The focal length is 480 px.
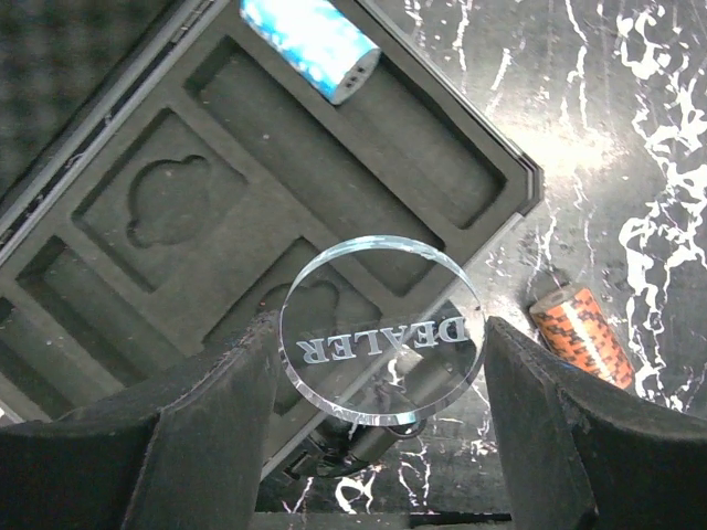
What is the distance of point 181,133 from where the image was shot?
0.954 feet

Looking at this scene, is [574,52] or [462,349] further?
[574,52]

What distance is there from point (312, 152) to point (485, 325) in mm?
189

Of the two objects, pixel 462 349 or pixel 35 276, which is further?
pixel 35 276

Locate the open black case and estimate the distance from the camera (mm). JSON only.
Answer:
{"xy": [393, 166], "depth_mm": 269}

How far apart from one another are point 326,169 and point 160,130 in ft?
0.328

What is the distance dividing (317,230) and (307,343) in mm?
142

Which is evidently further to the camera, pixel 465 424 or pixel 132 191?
pixel 465 424

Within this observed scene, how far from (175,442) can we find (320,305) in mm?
68

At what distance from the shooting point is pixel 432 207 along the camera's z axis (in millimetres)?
269

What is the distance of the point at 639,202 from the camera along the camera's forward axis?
0.308 meters

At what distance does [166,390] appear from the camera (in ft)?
0.291

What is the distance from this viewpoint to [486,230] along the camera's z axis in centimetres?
26.9

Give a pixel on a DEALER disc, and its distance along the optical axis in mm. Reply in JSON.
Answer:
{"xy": [380, 331], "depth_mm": 135}

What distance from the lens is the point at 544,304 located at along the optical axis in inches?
11.86

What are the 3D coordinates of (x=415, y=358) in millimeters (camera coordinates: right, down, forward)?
(18, 27, 137)

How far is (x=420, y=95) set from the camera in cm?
27.5

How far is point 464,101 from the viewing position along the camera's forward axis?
0.861 feet

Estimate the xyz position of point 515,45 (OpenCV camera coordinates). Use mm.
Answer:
(106, -144, 306)
